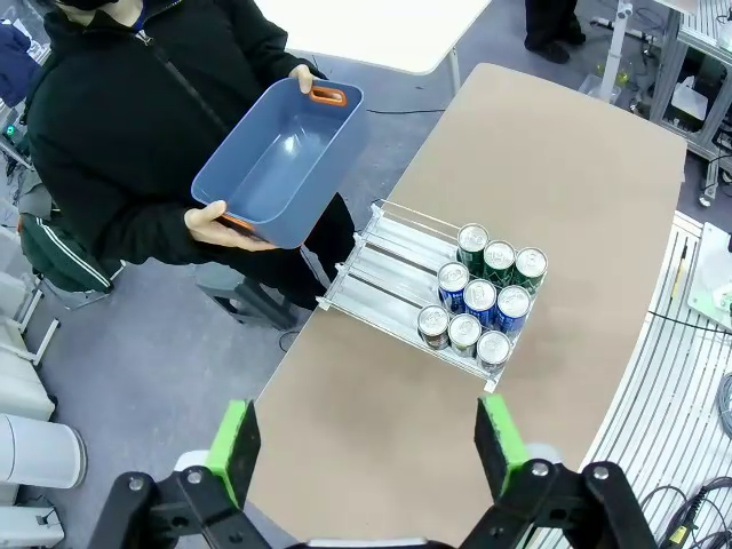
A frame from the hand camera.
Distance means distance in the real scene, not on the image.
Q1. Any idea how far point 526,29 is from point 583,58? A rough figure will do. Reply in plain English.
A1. About 40 cm, straight-line.

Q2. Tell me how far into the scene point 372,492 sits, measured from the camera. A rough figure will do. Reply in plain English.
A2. I'd say 68 cm.

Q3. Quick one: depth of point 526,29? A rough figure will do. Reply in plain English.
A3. 199 cm from the camera.

